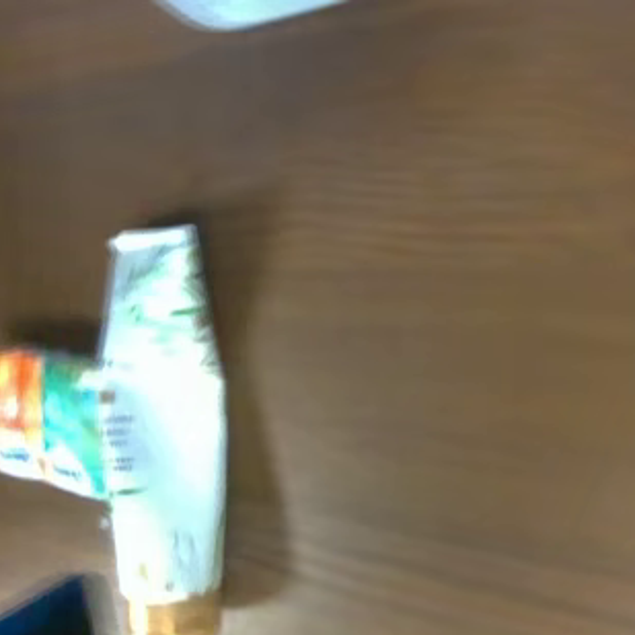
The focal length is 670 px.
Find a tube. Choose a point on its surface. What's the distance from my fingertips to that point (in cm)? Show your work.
Where the fingertips would meet: pixel (403, 612), depth ≈ 9.5 cm
Tube: pixel (161, 397), depth ≈ 32.8 cm
Ahead = object depth - fingertip depth = 32.8 - 9.5 = 23.3 cm
Right of the fingertips ≈ -12.0 cm
Down from the fingertips ≈ -2.0 cm
Total distance = √(ahead² + right² + down²) = √(23.3² + (-12.0)² + (-2.0)²) = 26.3 cm
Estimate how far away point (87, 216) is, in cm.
38.3
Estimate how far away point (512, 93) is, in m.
0.27
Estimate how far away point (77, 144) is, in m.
0.38
